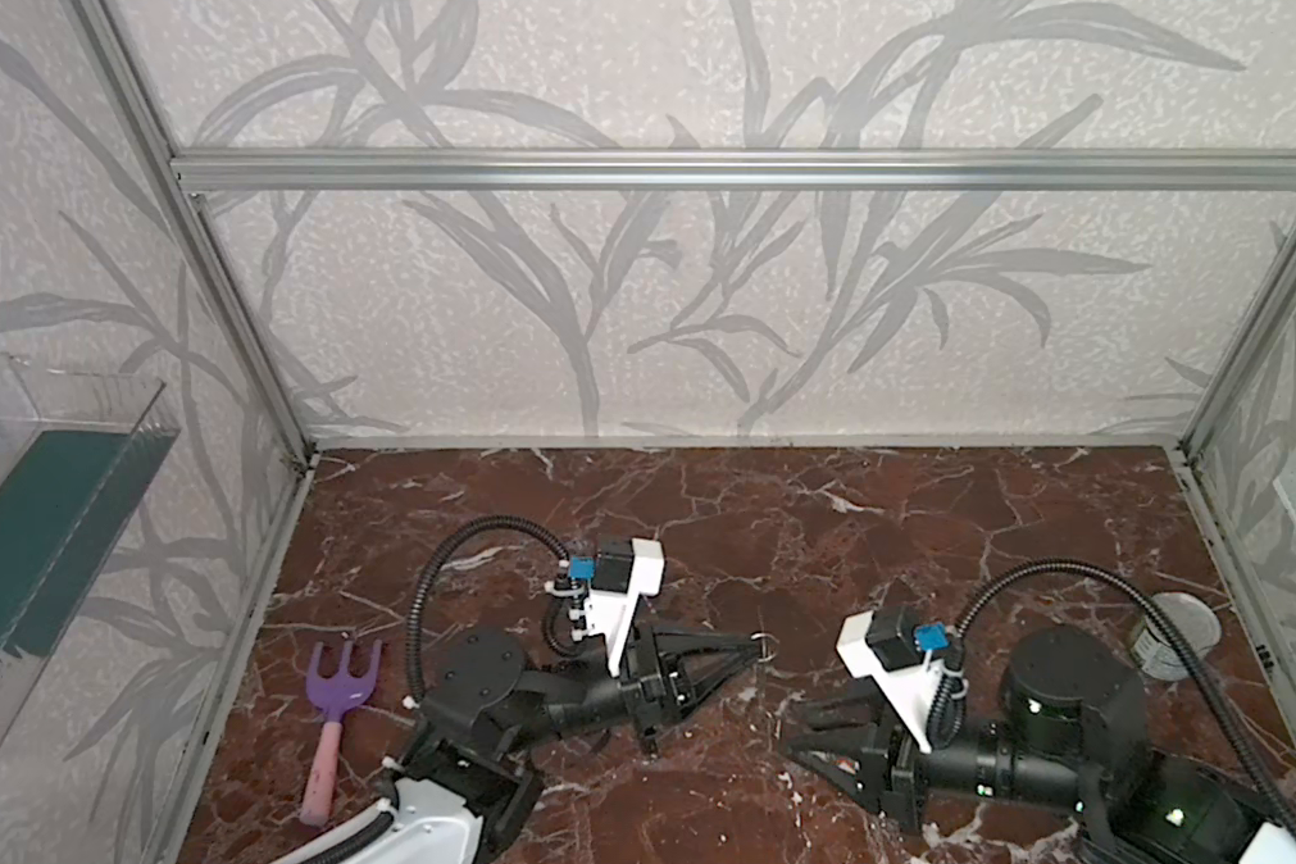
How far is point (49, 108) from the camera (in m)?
0.816
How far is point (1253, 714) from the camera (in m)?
0.996
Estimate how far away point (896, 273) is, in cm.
109.6
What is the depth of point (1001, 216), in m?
1.038
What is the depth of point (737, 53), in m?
0.900
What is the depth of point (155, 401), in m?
0.764
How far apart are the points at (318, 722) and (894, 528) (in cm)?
68.7
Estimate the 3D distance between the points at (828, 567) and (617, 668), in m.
0.509
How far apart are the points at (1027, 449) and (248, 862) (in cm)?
101.7
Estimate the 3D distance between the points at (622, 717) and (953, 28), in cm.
69.9
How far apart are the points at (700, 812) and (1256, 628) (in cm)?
68.4
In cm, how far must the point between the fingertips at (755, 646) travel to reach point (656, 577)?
10.3
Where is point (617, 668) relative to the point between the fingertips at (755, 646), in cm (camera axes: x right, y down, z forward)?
-9.8, 1.0, -4.0
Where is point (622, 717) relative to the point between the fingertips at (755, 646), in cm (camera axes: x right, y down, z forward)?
-9.6, 4.7, -2.3
